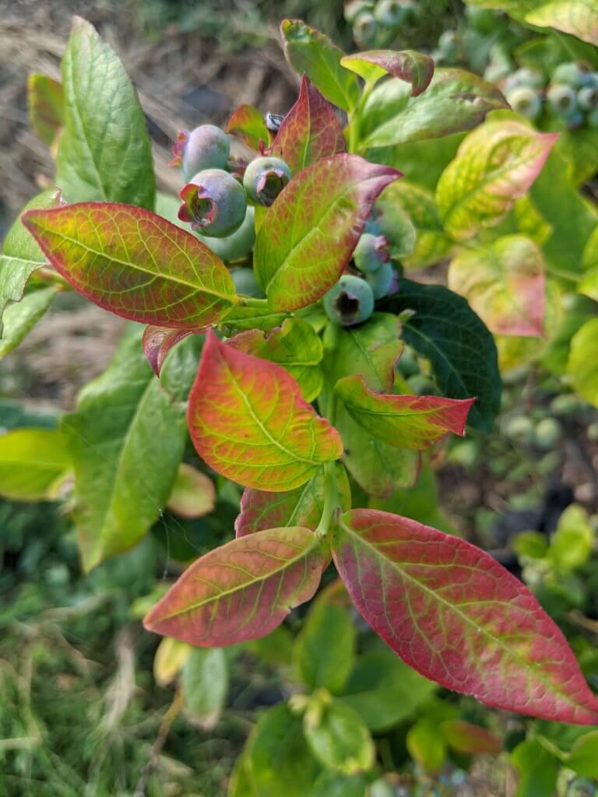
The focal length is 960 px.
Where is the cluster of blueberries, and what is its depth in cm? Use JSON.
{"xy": [234, 220], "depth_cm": 19.0}
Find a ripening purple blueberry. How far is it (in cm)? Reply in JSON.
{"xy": [212, 203], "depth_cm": 18.5}
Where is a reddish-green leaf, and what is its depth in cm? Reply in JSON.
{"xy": [135, 263], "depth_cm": 17.8}
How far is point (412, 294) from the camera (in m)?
0.244
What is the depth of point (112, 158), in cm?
23.2
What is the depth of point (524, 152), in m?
0.246
